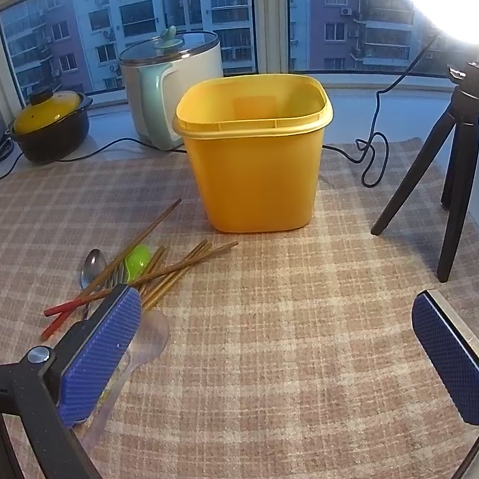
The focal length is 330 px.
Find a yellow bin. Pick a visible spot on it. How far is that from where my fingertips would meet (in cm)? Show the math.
Where the fingertips would meet: at (277, 282), depth ~ 12.9 cm
Yellow bin: at (252, 152), depth ~ 27.9 cm
Forward = object depth - fingertip depth = 27.9 - 12.9 = 15.0 cm
Right of the fingertips ~ -2.0 cm
Down from the fingertips ~ -7.0 cm
Straight-line distance = sqrt(forward**2 + right**2 + down**2) = sqrt(15.0**2 + (-2.0)**2 + (-7.0)**2) = 16.7 cm
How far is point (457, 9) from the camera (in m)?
0.200
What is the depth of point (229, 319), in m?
0.279
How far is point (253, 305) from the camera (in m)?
0.291
